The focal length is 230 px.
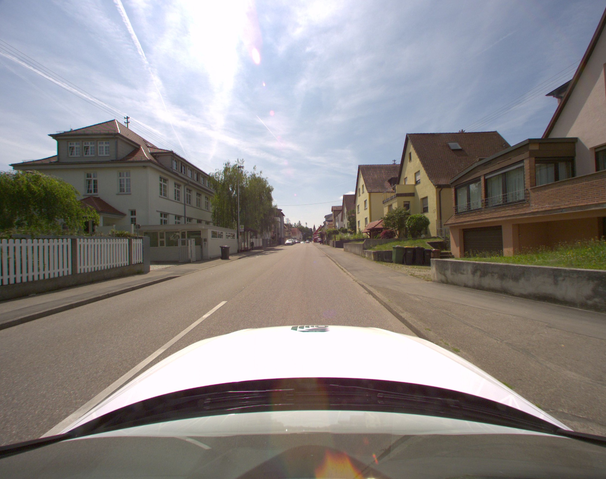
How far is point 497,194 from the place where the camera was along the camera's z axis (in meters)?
10.7

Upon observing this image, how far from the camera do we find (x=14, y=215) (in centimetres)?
790

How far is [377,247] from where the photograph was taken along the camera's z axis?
48.8 ft

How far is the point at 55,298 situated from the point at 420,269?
12.4 meters

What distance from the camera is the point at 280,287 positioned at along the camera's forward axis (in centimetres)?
720

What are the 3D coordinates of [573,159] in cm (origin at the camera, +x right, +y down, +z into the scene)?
(1085, -314, 897)

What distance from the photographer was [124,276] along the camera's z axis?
9918 millimetres

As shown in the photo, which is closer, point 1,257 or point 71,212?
point 1,257

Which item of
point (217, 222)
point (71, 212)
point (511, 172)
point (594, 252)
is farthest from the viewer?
point (217, 222)

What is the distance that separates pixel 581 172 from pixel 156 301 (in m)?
15.6

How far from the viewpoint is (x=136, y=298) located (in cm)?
655

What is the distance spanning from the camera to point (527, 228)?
10.2 meters

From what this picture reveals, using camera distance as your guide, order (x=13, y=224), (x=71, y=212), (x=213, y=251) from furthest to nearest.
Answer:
(x=213, y=251), (x=71, y=212), (x=13, y=224)

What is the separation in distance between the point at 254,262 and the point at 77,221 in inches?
339

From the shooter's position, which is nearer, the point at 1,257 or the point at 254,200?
the point at 1,257

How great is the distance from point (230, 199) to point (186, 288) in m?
20.0

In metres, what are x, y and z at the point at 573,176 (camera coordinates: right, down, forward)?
(9.04, -2.07, 7.49)

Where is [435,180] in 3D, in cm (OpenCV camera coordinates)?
(1092, -481, 1864)

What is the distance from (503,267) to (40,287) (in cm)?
1254

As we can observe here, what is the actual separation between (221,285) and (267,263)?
615 cm

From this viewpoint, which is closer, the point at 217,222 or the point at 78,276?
the point at 78,276

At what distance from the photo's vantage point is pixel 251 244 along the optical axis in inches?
1254

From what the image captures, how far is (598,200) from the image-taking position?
6.83 meters
